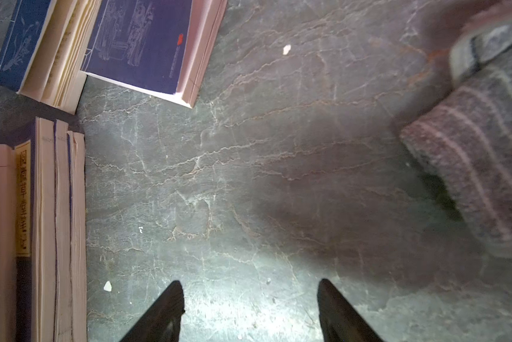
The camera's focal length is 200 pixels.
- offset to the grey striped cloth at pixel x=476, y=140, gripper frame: right 11.7 cm, up 5.8 cm, forward 4.1 cm
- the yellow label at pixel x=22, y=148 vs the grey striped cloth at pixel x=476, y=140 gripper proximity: the grey striped cloth
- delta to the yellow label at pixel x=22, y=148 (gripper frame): left 19.7 cm, up 3.1 cm, forward 10.3 cm
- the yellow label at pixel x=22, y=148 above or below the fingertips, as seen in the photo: above
